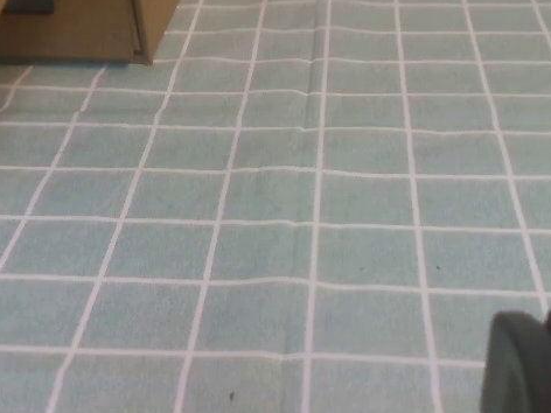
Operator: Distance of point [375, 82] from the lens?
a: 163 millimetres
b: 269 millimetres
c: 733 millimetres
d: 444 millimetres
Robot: d
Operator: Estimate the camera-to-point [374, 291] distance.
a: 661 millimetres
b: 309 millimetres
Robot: b
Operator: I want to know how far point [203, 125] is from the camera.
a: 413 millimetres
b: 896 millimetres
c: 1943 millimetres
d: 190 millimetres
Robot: a
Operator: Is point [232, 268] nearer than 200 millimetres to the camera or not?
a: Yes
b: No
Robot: b
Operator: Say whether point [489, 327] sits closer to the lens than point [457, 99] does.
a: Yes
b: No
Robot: a
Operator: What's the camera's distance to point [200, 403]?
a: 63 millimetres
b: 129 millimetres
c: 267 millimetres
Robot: c
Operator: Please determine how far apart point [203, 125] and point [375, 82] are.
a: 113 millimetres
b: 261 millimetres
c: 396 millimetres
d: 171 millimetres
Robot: a
